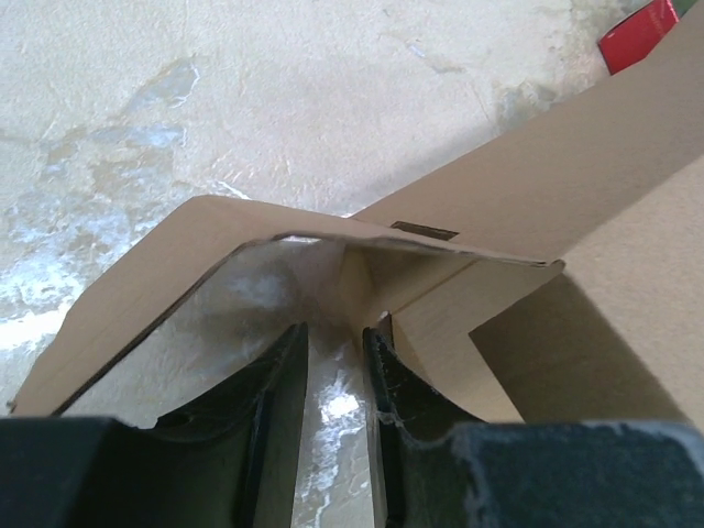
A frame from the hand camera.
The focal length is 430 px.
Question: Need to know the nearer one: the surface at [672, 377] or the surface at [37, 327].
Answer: the surface at [672, 377]

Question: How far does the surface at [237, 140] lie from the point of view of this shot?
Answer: approximately 6.9 in

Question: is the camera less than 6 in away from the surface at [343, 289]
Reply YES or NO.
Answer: NO

